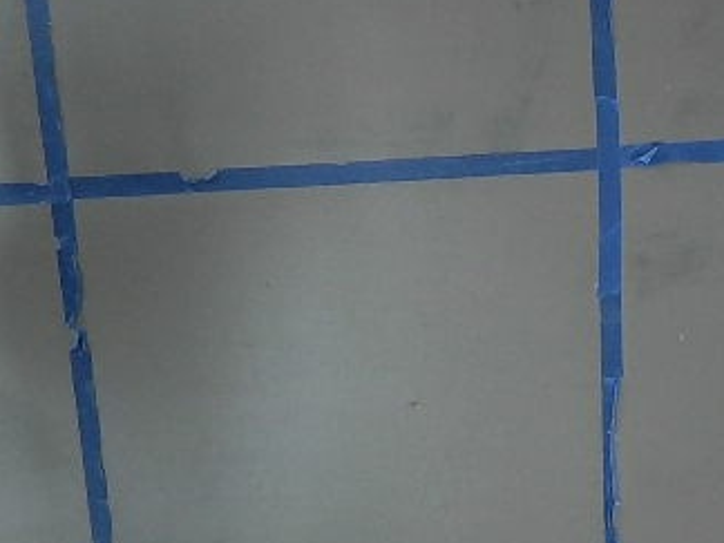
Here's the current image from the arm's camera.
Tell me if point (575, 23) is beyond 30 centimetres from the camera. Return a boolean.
true
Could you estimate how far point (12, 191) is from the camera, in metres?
about 0.477 metres
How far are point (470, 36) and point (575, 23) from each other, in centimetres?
about 4.6 centimetres
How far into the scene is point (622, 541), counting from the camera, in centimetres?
about 48.6 centimetres
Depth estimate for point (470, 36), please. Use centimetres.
about 44.6 centimetres
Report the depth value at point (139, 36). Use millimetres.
about 459 millimetres
